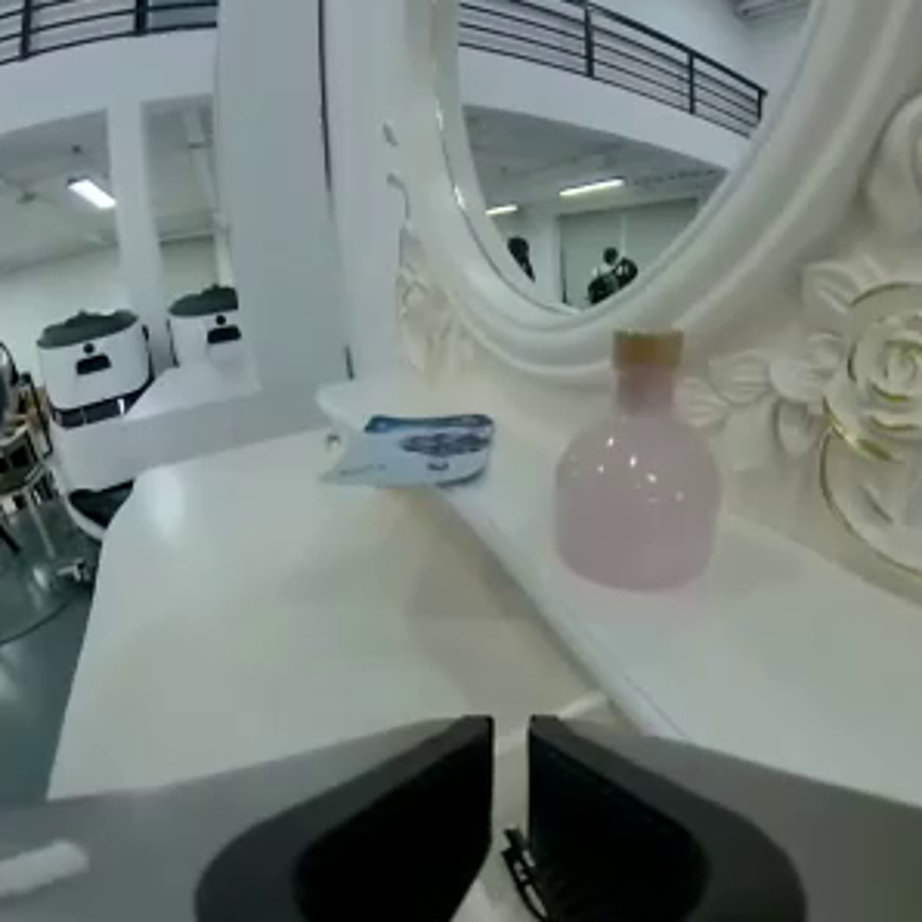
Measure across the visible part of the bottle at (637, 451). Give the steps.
True size: about 10.7 cm
Edges: (637, 332), (637, 589)
Size in pixels = 589 - 332 = 257 px
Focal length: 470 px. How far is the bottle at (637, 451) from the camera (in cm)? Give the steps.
Depth = focal length * true size / size in pixels = 470 * 10.7 / 257 = 19.6 cm
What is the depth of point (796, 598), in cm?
18.3
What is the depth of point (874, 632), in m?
0.16
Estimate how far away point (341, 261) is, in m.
1.06
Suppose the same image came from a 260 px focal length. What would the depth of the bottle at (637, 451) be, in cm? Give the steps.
Depth = focal length * true size / size in pixels = 260 * 10.7 / 257 = 10.8 cm
